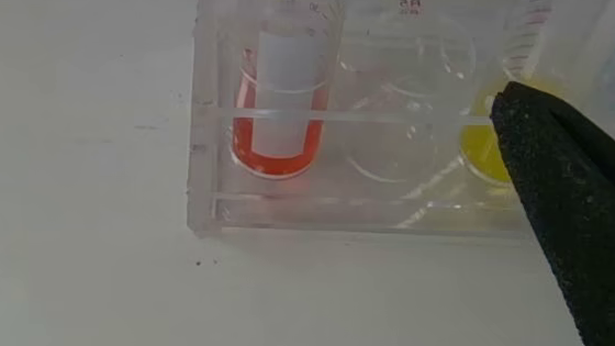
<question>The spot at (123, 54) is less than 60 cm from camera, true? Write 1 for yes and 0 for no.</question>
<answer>1</answer>
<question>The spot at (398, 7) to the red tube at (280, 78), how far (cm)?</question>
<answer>approximately 10.6 cm</answer>
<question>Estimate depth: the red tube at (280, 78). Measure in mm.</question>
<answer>approximately 222 mm</answer>
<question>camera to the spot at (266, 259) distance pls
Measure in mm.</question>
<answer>approximately 251 mm</answer>
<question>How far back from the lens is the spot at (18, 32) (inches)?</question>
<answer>approximately 10.9 in</answer>
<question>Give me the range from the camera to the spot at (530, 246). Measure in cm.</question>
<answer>approximately 27.0 cm</answer>
